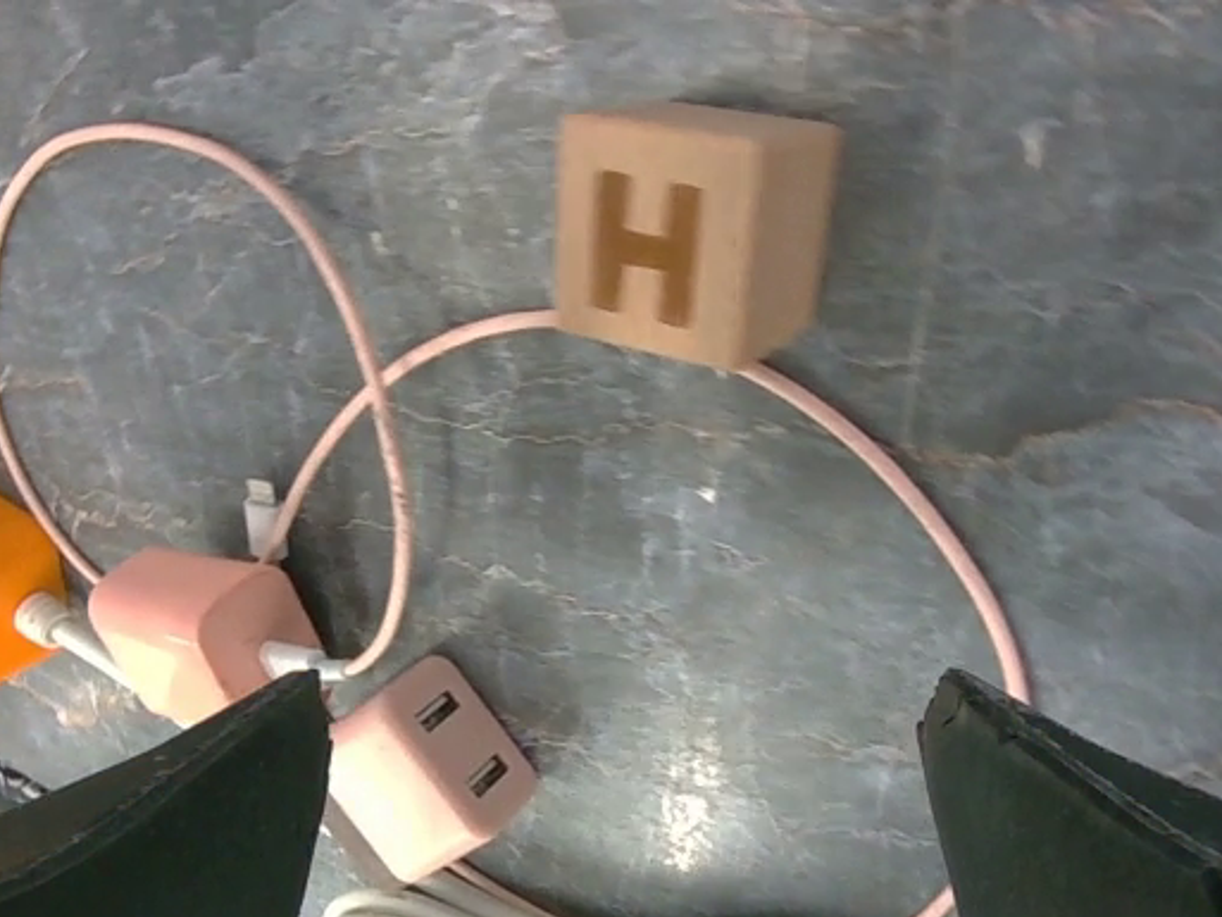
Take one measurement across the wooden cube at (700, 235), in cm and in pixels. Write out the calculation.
Actual span ≈ 3.9 cm
Edge pixels: (558, 216), (823, 252)
Apparent span = √((823 − 558)² + (252 − 216)²) = 267 px
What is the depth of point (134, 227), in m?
0.227
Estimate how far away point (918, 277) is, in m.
0.151
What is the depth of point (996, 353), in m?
0.150
